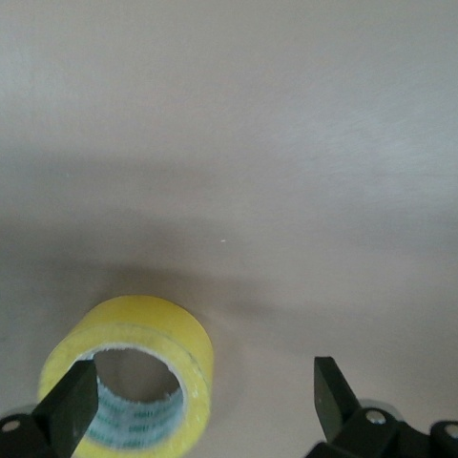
left or right for the roll at (129, 386) left
Measured only along the gripper's pointing direction, how far away from the fingertips is the roll at (129, 386)? approx. 117 mm
To line the tool tip up with the roll at (129, 386), do you move up or down in the image? down
